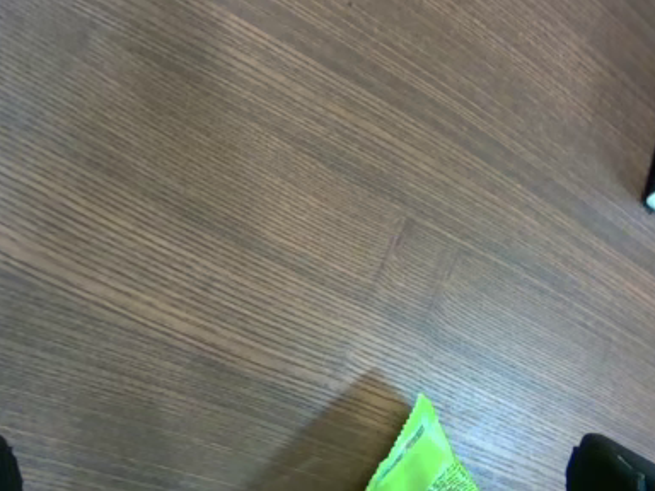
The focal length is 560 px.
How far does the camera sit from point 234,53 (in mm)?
243

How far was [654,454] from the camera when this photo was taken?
36.7cm

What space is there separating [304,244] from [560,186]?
0.164 m

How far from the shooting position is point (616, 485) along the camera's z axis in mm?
83

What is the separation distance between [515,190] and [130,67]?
0.684 feet

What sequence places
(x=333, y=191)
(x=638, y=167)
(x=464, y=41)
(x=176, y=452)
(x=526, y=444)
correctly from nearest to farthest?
1. (x=176, y=452)
2. (x=333, y=191)
3. (x=464, y=41)
4. (x=526, y=444)
5. (x=638, y=167)

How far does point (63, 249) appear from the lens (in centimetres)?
21.2

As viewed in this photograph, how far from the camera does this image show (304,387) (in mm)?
257

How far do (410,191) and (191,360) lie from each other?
0.441 ft

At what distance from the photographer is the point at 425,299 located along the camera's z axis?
28.7cm

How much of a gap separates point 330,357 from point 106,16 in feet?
0.576

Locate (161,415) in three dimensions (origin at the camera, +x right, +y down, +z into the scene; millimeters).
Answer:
(-71, 72, 228)

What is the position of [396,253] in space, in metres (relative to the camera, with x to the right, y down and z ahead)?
(0.034, 0.004, 0.279)

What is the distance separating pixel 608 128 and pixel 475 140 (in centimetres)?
10.1

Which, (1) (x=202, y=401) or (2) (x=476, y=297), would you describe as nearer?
(1) (x=202, y=401)

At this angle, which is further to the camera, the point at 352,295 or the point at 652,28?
the point at 652,28

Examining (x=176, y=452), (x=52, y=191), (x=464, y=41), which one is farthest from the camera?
(x=464, y=41)

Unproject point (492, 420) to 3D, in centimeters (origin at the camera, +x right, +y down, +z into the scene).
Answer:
(9.1, 9.7, 30.7)

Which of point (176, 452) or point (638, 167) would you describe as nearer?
point (176, 452)

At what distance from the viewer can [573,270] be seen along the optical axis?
0.332 metres

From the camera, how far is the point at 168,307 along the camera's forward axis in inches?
9.04

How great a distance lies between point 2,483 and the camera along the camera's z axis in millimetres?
86

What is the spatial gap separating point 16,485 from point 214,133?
0.568 ft
